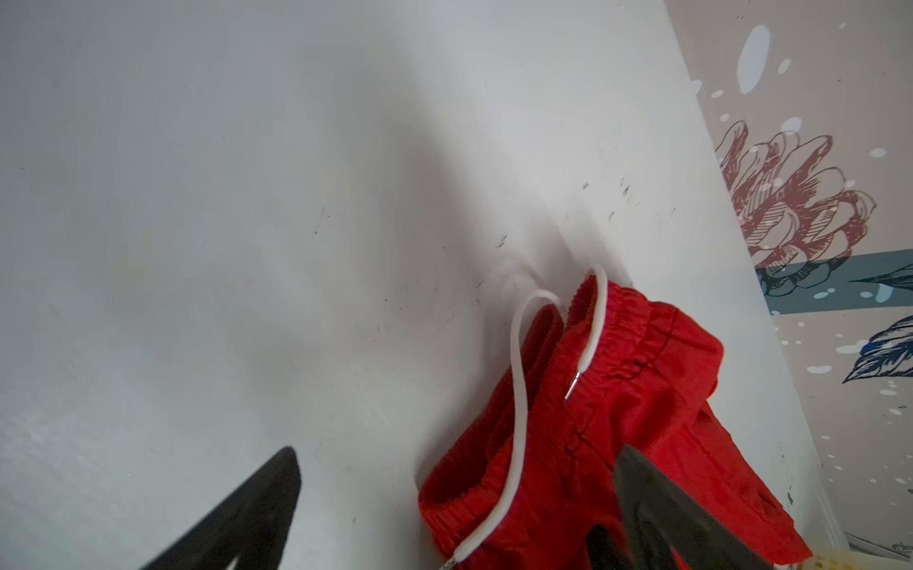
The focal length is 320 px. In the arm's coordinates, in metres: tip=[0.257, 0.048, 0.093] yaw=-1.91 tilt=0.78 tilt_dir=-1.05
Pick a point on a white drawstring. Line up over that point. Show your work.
White drawstring: pixel (483, 531)
Where the gripper would land: (362, 398)
Gap right in the picture: about 0.045 m
Gap up in the picture: about -0.054 m
Picture right, in the arm's axes = (cos(yaw), sin(yaw)) = (cos(-1.91), sin(-1.91)) = (-0.333, -0.943)
Picture up, in the arm's axes = (-sin(yaw), cos(yaw)) = (0.943, -0.333)
Move = gap right * picture right + gap up * picture up = 0.045 * (-0.333, -0.943) + (-0.054) * (0.943, -0.333) = (-0.066, -0.024) m
New position = tip + move = (0.257, 0.048) + (-0.066, -0.024) = (0.191, 0.024) m
Distance to move = sqrt((-0.066)^2 + (-0.024)^2) = 0.070 m
Lined up already (within 0.02 m)? 0.070 >= 0.02, so no
